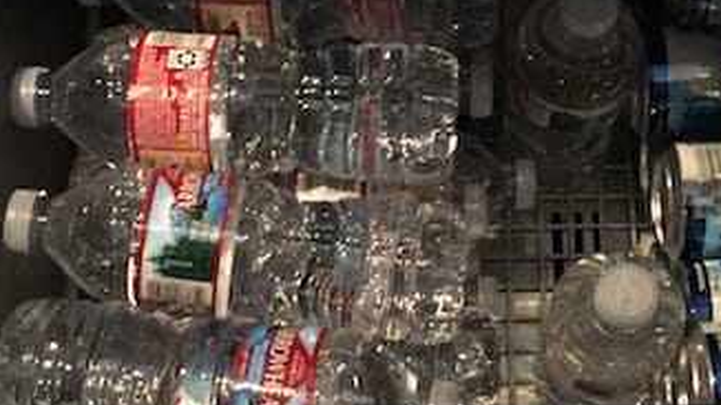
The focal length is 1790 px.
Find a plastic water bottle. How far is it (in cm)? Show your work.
Location: (253, 253)
Opposite edges: (5, 217), (465, 279)
Size in pixels = √((465 - 5)² + (279 - 217)²) = 464 px
Actual size ≈ 19.8 cm
Distance from the camera = focal length × actual size / size in pixels = 1790 × 19.8 / 464 = 76.4 cm
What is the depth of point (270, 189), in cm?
76.5
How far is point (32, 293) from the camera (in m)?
0.76
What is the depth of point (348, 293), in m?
0.78
